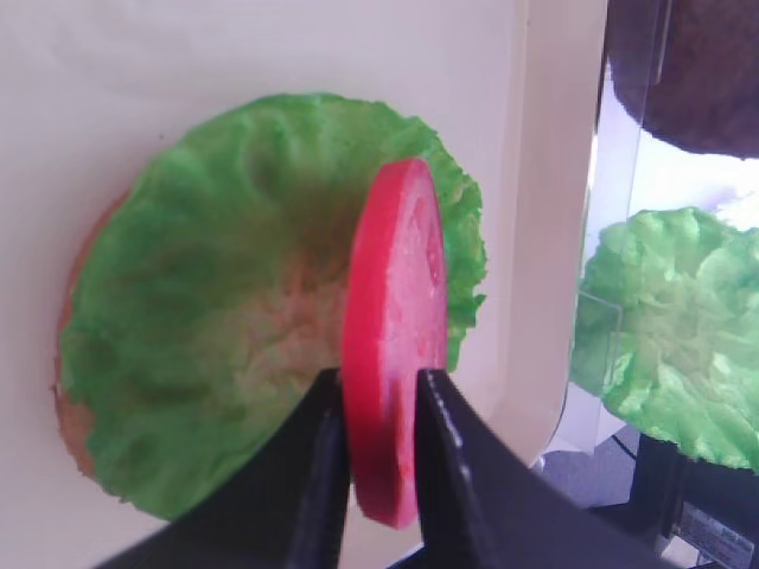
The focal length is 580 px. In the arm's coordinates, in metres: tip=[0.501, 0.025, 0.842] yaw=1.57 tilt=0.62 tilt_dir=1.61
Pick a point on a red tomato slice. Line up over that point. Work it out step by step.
Red tomato slice: at (396, 332)
Going straight down, the gripper lands at: (295, 324)
Gap right in the picture ~ -0.006 m (as if seen from straight overhead; perspective puts the point's pixel right of the landing spot)
Gap up in the picture ~ 0.021 m
Picture right, in the arm's axes = (cos(yaw), sin(yaw)) = (cos(1.57), sin(1.57)) = (0.001, 1.000)
Picture up, in the arm's axes = (-sin(yaw), cos(yaw)) = (-1.000, 0.001)
Move = gap right * picture right + gap up * picture up = -0.006 * (0.001, 1.000) + 0.021 * (-1.000, 0.001) = (-0.021, -0.006) m
Goal = tip + move = (0.501, 0.025) + (-0.021, -0.006) = (0.480, 0.019) m
Length of the move = sqrt((-0.021)**2 + (-0.006)**2) = 0.022 m
Lined up before the move (within 0.02 m)? 0.022 >= 0.02, so no
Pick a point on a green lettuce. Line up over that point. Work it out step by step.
Green lettuce: at (215, 332)
Going straight down, the gripper lands at: (295, 324)
Gap right in the picture ~ -0.021 m
Gap up in the picture ~ 0.005 m
Picture right, in the arm's axes = (cos(yaw), sin(yaw)) = (cos(1.57), sin(1.57)) = (0.001, 1.000)
Picture up, in the arm's axes = (-sin(yaw), cos(yaw)) = (-1.000, 0.001)
Move = gap right * picture right + gap up * picture up = -0.021 * (0.001, 1.000) + 0.005 * (-1.000, 0.001) = (-0.005, -0.021) m
Goal = tip + move = (0.501, 0.025) + (-0.005, -0.021) = (0.496, 0.004) m
Length of the move = sqrt((-0.005)**2 + (-0.021)**2) = 0.022 m
Lined up before the move (within 0.02 m)? 0.022 >= 0.02, so no
